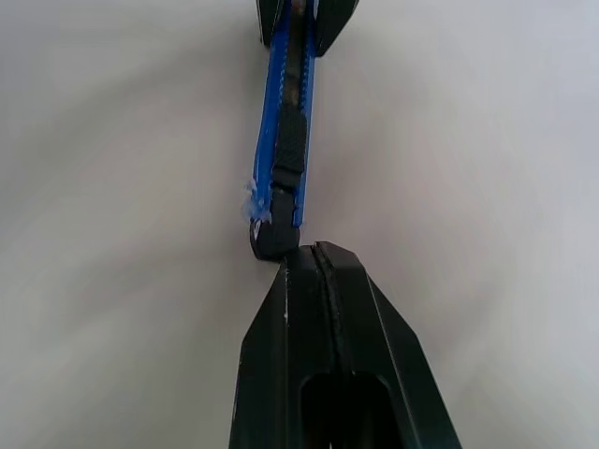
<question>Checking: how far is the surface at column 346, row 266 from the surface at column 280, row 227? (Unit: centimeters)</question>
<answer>Close to 3.1cm.</answer>
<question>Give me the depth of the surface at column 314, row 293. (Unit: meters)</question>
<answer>About 0.069m from the camera.</answer>
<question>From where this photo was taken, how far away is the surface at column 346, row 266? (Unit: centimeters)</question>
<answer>I'd say 7.4cm.</answer>
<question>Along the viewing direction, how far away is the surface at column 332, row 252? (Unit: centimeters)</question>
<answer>8.2cm from the camera.</answer>
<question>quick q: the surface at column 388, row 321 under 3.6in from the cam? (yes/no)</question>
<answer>yes</answer>
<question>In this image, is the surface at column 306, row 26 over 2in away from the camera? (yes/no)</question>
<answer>yes</answer>
